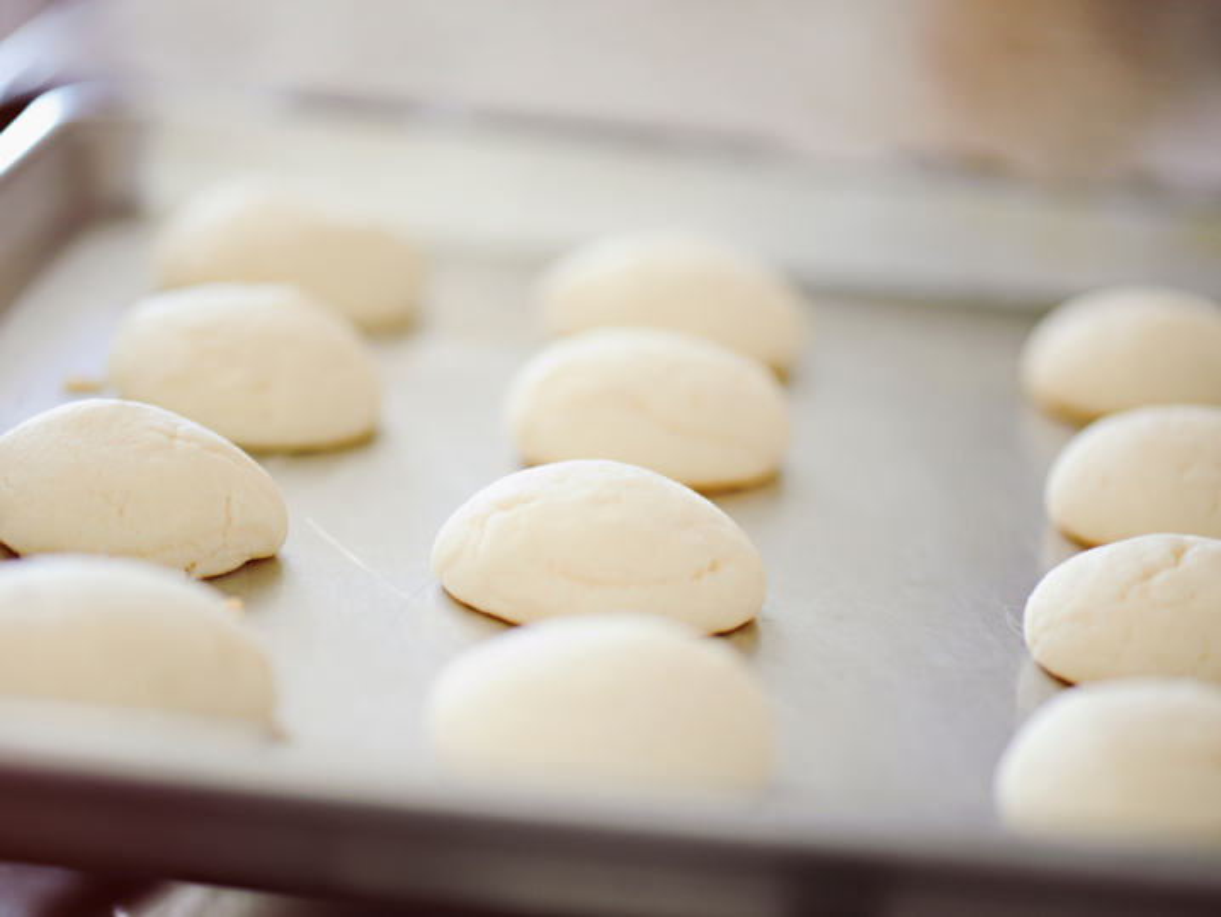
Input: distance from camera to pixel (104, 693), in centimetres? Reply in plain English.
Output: Pixel (104, 693) lies at roughly 34 centimetres from the camera.
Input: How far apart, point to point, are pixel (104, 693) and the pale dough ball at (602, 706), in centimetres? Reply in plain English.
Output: Pixel (104, 693) and the pale dough ball at (602, 706) are 9 centimetres apart.
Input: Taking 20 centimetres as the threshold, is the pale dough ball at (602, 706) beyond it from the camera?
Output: yes
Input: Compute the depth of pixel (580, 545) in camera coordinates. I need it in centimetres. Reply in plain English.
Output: The scene depth at pixel (580, 545) is 41 centimetres.
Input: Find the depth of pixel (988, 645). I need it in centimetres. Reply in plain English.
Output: The depth of pixel (988, 645) is 43 centimetres.
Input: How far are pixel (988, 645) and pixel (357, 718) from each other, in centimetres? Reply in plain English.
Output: Straight-line distance, pixel (988, 645) to pixel (357, 718): 14 centimetres.
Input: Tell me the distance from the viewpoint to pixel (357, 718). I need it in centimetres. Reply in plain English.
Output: The camera sees pixel (357, 718) at a depth of 38 centimetres.
